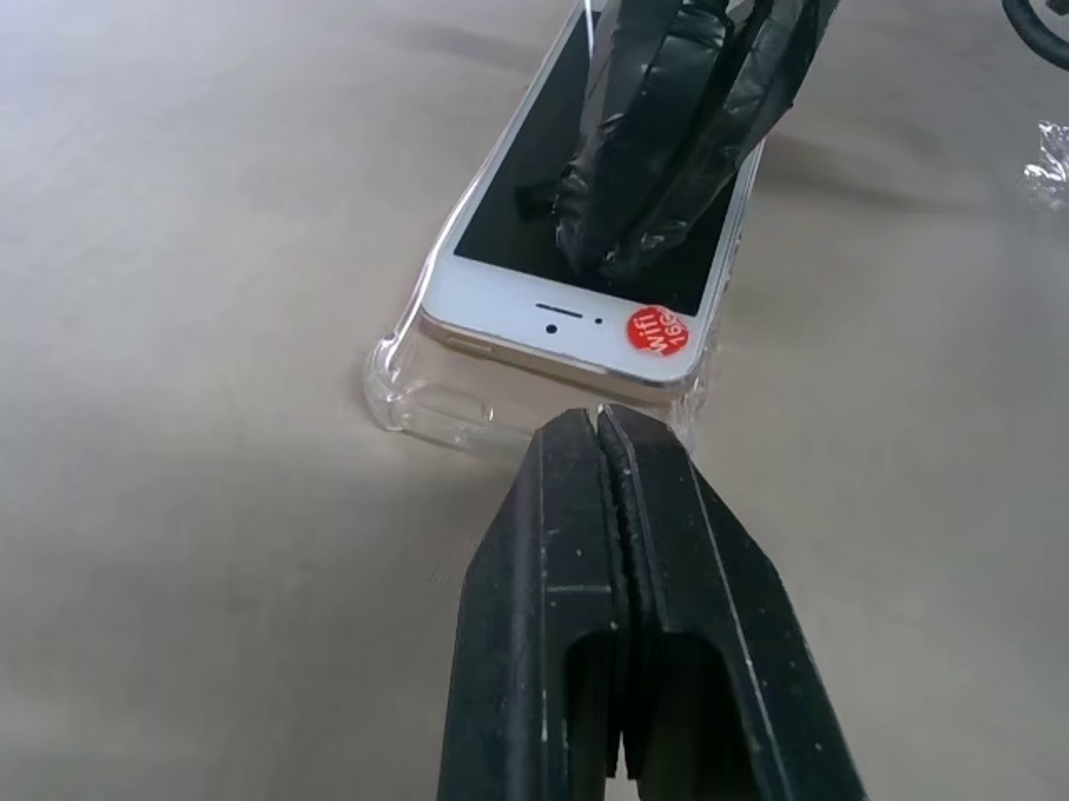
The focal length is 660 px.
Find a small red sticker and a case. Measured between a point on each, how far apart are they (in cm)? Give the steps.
Small red sticker: pixel (655, 329), depth ≈ 11.4 cm
Case: pixel (428, 391), depth ≈ 11.3 cm
Gap in the image plane ≈ 4.0 cm
Depth gap = 11.4 − 11.3 = 0.1 cm
Distance = √(gap in the image plane² + depth gap²) = √(4.0² + 0.1²) = 4.0 cm
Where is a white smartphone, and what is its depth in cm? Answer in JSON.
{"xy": [506, 299], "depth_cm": 11.8}
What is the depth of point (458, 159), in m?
0.144
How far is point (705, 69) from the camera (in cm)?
9.5
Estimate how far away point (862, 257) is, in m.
0.145
